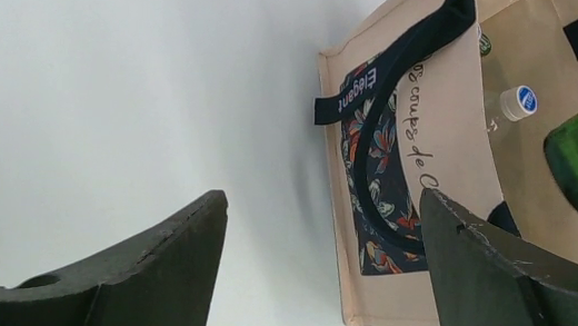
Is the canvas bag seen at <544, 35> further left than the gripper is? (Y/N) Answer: N
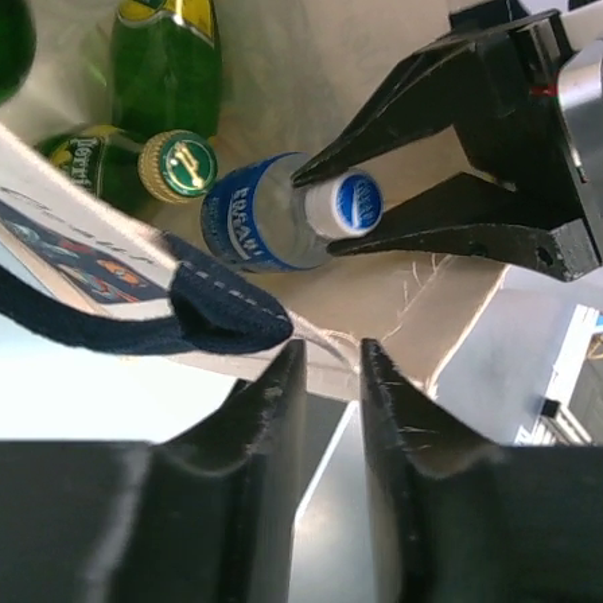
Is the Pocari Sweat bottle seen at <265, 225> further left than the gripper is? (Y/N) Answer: Y
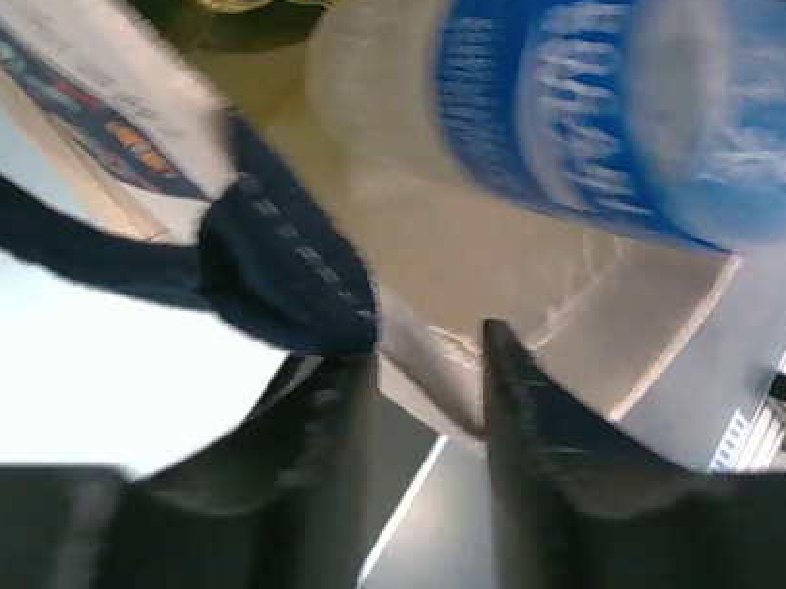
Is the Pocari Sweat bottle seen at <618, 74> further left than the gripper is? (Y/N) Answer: N
